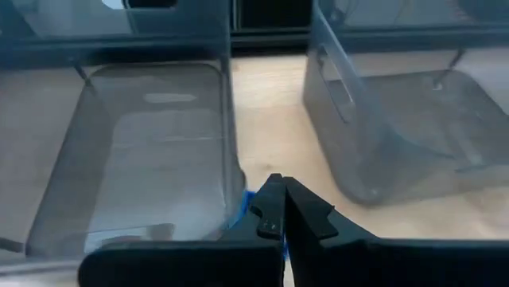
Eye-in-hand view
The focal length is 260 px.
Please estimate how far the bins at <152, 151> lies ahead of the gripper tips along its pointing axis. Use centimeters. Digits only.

8.6

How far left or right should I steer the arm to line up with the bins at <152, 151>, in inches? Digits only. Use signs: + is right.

-3.5

